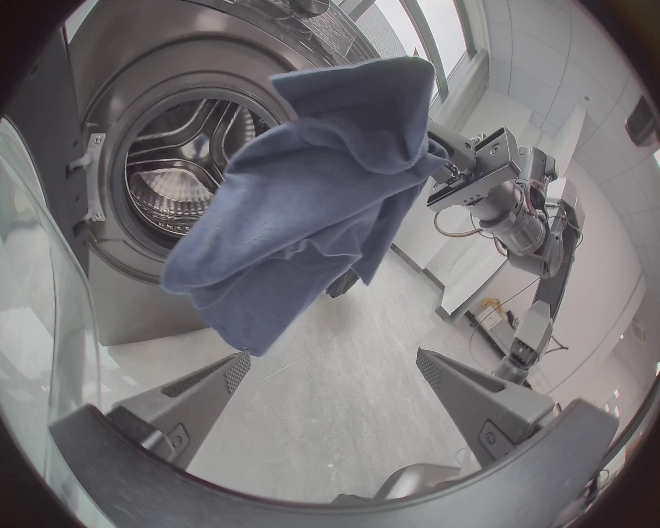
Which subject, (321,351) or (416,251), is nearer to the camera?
(321,351)

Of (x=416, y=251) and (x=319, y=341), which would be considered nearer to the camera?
(x=319, y=341)

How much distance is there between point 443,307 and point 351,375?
139.8cm

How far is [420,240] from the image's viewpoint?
2.175 m

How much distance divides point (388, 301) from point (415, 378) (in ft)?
1.932

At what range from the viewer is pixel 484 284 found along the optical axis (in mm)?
1311

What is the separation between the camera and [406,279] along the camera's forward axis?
73.24 inches

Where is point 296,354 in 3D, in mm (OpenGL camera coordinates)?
(-119, -333, -605)

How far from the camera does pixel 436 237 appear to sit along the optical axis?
2030mm

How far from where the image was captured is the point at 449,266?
2.132 meters

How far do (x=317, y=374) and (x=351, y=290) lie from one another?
24.35 inches

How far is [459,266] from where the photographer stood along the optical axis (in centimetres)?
199.9

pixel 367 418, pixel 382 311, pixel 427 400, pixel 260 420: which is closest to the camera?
pixel 260 420

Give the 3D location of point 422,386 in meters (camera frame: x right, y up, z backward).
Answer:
(0.492, -0.650, -0.760)

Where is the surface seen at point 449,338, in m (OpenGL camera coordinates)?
(1.076, -0.677, -1.348)

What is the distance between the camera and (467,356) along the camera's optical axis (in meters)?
1.275

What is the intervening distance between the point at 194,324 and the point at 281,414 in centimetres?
36.7

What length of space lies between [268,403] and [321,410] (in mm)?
175

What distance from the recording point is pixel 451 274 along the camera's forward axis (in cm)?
211.2

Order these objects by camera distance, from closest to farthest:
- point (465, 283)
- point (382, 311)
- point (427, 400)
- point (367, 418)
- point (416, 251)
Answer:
point (367, 418)
point (427, 400)
point (382, 311)
point (465, 283)
point (416, 251)

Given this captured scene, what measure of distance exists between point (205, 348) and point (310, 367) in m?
0.364

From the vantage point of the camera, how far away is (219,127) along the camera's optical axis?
35.9 cm

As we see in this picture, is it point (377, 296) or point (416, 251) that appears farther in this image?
point (416, 251)
